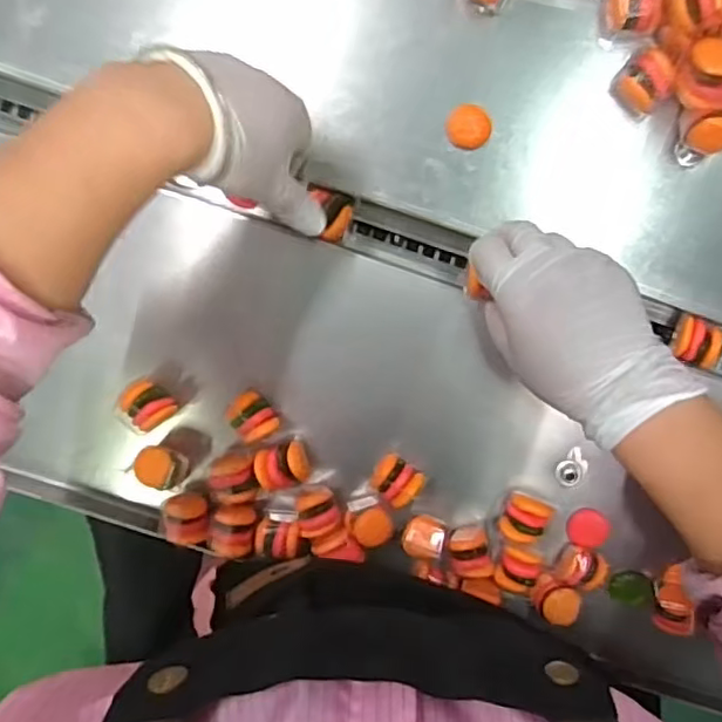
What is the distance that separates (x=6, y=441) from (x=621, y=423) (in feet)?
0.993

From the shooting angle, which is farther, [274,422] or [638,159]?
[638,159]

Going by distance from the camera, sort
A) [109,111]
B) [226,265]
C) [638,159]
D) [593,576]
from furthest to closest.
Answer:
1. [638,159]
2. [226,265]
3. [593,576]
4. [109,111]

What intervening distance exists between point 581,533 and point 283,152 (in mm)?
314

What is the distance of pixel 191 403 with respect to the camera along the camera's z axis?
49.3 cm

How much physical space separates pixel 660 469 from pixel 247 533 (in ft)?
0.931

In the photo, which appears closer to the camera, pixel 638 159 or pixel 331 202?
pixel 331 202

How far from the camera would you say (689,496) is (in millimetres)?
331

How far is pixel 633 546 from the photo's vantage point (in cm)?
46.4

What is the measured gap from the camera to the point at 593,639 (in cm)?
47.1

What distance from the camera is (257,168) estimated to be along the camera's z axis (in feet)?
1.242

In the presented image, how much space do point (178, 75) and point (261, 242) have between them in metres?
0.166

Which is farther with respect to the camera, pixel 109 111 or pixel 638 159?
pixel 638 159

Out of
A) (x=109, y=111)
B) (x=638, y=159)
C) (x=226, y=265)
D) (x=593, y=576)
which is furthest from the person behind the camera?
(x=638, y=159)

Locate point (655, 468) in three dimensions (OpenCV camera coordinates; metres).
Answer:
(0.161, 0.059, 0.345)

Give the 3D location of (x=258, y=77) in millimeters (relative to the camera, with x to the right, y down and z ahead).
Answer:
(-53, -154, 394)

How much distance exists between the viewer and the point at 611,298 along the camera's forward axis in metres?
0.354

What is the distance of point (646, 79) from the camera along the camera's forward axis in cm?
41.0

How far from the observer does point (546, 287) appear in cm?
35.5

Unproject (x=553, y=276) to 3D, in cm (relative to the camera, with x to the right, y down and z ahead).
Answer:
(10.5, -4.5, 35.7)

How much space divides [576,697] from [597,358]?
16.7 cm

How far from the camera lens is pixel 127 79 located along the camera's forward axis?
0.317 meters

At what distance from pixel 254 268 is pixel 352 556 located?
0.697 ft
